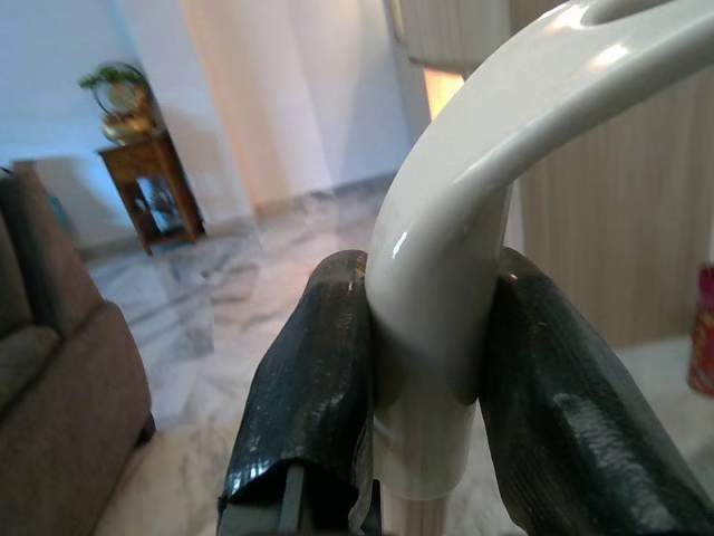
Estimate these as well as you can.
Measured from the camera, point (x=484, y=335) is 7.3cm away.
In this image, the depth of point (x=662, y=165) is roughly 98.6cm.
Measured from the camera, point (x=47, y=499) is 89.9cm away.
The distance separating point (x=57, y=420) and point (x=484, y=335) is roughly 112.5cm.
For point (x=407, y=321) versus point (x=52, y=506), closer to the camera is point (x=407, y=321).
